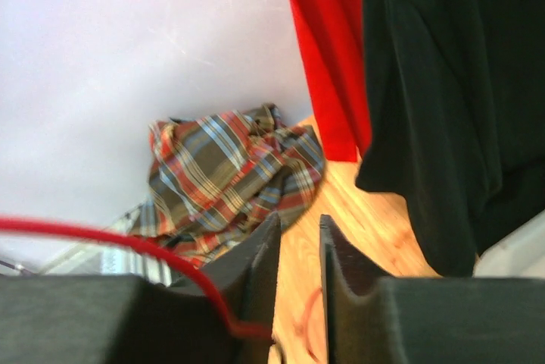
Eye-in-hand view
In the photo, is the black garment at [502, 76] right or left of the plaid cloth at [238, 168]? Right.
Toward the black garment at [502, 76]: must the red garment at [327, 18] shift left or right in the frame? Right.
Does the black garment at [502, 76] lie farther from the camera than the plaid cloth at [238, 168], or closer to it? Closer.
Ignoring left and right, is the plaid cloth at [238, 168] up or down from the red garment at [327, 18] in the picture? Down.
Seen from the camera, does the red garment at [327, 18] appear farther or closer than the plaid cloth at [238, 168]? Closer.
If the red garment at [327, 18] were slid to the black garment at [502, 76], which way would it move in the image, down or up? Down.
